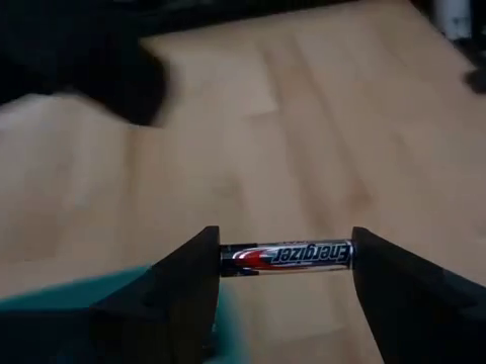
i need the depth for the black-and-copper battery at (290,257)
Roughly 86 millimetres from the viewpoint.

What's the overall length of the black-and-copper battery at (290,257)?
around 36 millimetres

